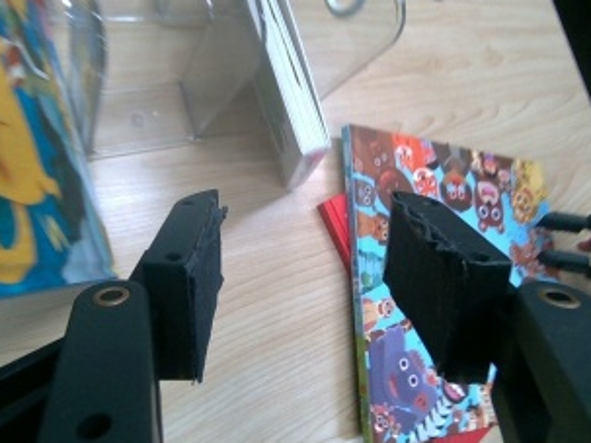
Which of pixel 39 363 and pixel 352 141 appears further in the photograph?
pixel 352 141

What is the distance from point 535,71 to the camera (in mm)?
577

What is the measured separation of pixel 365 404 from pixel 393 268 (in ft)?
0.811

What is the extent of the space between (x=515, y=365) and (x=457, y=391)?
32.7 cm

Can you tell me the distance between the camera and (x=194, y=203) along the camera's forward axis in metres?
0.100

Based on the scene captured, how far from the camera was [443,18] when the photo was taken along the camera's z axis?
1.645 feet

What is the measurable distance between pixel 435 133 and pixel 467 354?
0.403 m

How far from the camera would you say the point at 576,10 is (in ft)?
2.272

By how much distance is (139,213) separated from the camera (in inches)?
10.97

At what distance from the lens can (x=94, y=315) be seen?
2.54 inches

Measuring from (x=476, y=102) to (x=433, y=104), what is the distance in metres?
0.073

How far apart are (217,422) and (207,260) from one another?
229 mm

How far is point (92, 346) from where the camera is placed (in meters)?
0.058

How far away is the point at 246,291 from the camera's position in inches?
12.07

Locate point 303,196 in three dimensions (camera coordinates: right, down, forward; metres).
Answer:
(0.006, -0.021, 0.349)

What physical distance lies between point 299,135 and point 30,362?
6.42 inches

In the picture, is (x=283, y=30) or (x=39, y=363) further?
(x=283, y=30)

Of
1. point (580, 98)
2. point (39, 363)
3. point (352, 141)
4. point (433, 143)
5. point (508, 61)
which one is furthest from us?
point (580, 98)

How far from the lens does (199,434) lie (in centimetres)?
26.9

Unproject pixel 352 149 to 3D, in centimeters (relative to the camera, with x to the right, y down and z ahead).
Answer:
(4.7, -6.0, 35.8)

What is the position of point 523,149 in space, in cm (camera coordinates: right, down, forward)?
(27.2, -8.7, 52.6)

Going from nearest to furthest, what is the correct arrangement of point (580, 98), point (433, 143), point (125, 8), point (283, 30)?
point (283, 30)
point (125, 8)
point (433, 143)
point (580, 98)
